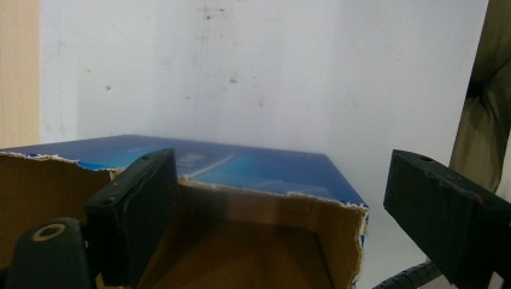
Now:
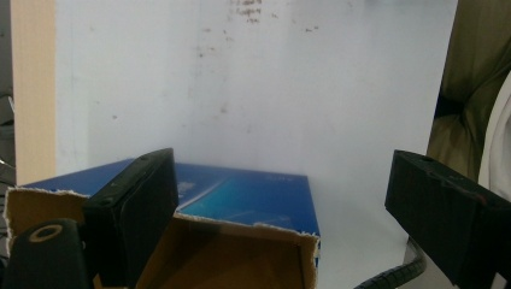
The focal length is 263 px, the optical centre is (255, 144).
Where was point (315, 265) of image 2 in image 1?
[360, 244]
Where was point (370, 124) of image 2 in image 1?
[397, 97]
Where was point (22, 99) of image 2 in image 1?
[2, 68]
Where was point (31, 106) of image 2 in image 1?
[11, 75]
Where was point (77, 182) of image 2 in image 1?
[63, 150]
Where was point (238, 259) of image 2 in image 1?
[250, 246]
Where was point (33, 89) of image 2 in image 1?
[12, 55]
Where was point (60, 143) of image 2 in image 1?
[45, 118]
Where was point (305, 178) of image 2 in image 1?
[325, 156]
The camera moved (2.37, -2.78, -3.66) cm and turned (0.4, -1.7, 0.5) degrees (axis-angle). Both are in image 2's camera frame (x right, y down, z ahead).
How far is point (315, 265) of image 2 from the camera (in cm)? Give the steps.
Same point in image 1: (360, 244)
Lens distortion: small
Without the rotation = (360, 244) rotated by (-0.4, 1.7, -0.5) degrees = (370, 246)
Shift in x = 370 - 315 = 55 px
Pixels from centre = 370 - 255 = 115 px
Depth = (focal length * move right - pixels from centre * move ahead) / shift = (263 * 2.37 - 115 * (-3.66)) / 55 = (623.31 - (-420.9)) / 55 = 1044.21 / 55 = 19.0 cm
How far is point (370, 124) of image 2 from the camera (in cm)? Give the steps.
Same point in image 1: (397, 97)
Lens distortion: small
Without the rotation = (397, 97) rotated by (-0.4, 1.7, -0.5) degrees = (407, 97)
Shift in x = 407 - 370 = 37 px
Pixels from centre = 407 - 255 = 152 px
Depth = (focal length * move right - pixels from centre * move ahead) / shift = (263 * 2.37 - 152 * (-3.66)) / 37 = (623.31 - (-556.32)) / 37 = 1179.63 / 37 = 31.9 cm
